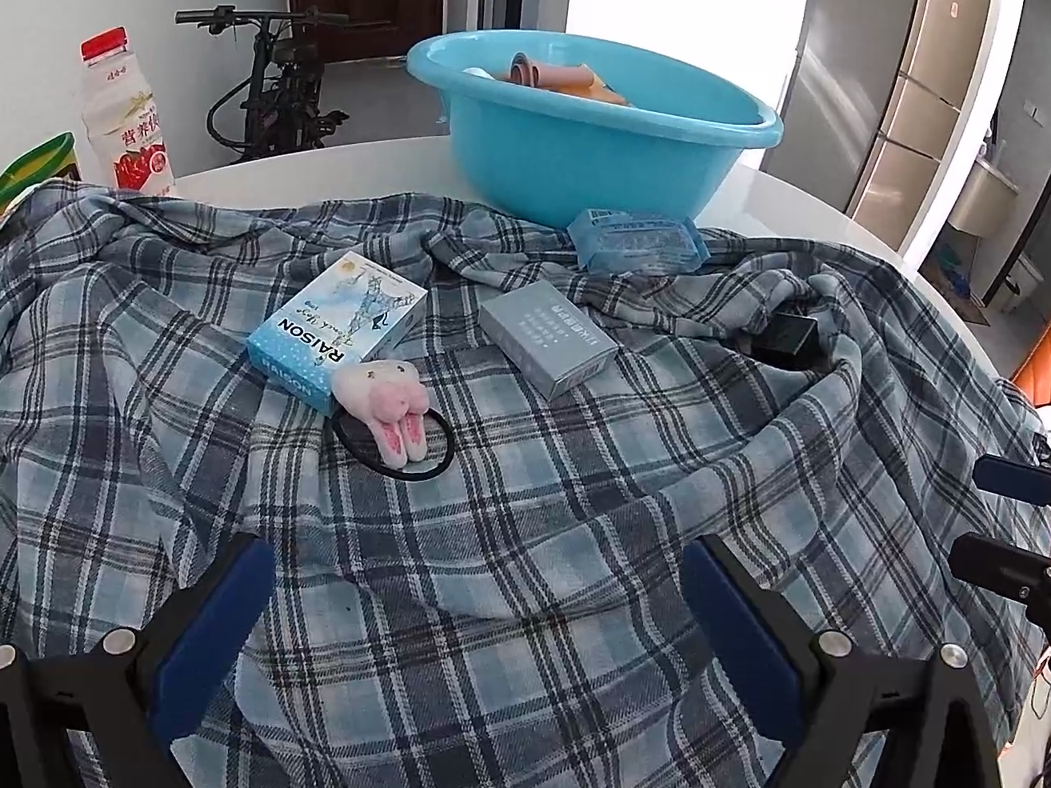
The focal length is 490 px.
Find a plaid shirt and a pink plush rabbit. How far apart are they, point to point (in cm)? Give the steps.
Plaid shirt: at (478, 575), depth ≈ 18.9 cm
Pink plush rabbit: at (392, 415), depth ≈ 21.3 cm
Difference across the image ≈ 7.4 cm
Depth difference = 21.3 - 18.9 = 2.4 cm
Distance = sqrt(difference across the image^2 + depth difference^2) = sqrt(7.4^2 + 2.4^2) = 7.8 cm
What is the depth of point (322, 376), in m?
0.22
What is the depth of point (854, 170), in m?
1.21
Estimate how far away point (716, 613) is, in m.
0.09
